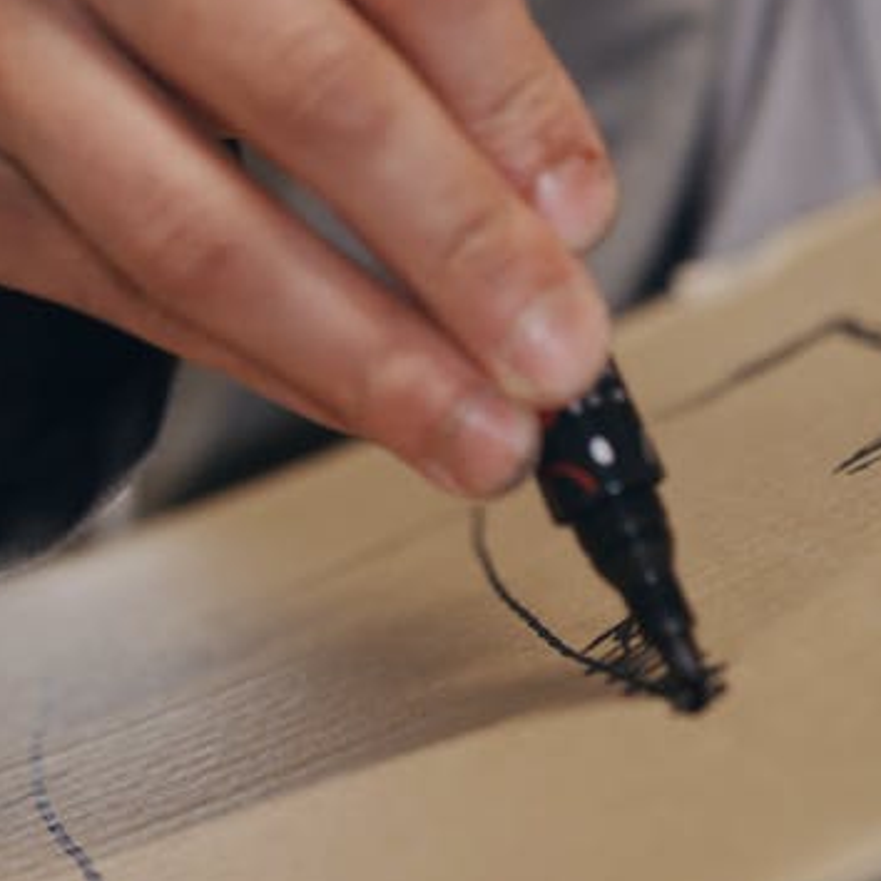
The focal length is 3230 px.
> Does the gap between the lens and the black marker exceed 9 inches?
Yes.
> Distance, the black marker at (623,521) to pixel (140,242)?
2.8 inches.
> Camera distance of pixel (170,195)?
15.7 inches.
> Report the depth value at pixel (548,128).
15.8 inches.
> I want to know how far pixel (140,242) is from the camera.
15.8 inches.
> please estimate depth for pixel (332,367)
15.7 inches.
